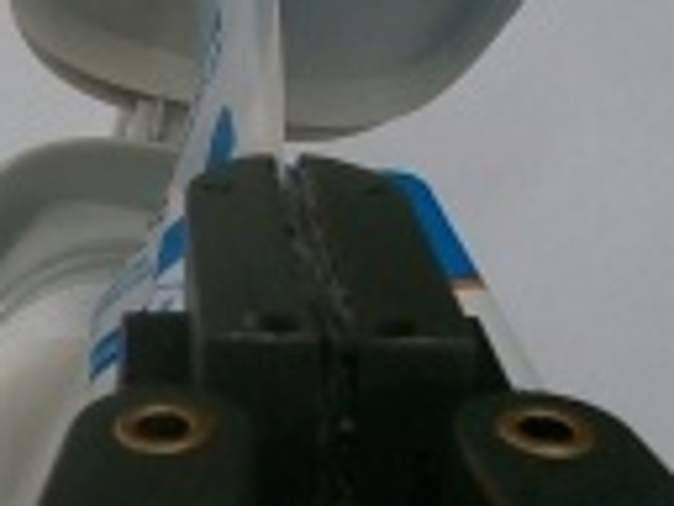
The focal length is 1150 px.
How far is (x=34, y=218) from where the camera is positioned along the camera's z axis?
0.18 meters

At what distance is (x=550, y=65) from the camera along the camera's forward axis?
1.239ft

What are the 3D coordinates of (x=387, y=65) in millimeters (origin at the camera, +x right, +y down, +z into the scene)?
(7, -30, 184)

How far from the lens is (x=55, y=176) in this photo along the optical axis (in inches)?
6.99

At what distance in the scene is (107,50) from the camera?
17.6 centimetres

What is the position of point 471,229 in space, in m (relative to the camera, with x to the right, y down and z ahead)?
(0.037, -0.007, 0.334)

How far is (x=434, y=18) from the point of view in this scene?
0.18m

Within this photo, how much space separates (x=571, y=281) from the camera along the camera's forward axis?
33.7 centimetres

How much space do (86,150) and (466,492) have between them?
0.378 ft

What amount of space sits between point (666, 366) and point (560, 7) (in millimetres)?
129

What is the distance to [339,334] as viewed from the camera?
90 mm

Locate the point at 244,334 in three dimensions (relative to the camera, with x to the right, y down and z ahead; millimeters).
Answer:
(-7, 6, 88)

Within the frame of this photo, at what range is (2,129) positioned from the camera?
0.30m

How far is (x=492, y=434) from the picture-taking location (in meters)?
0.08
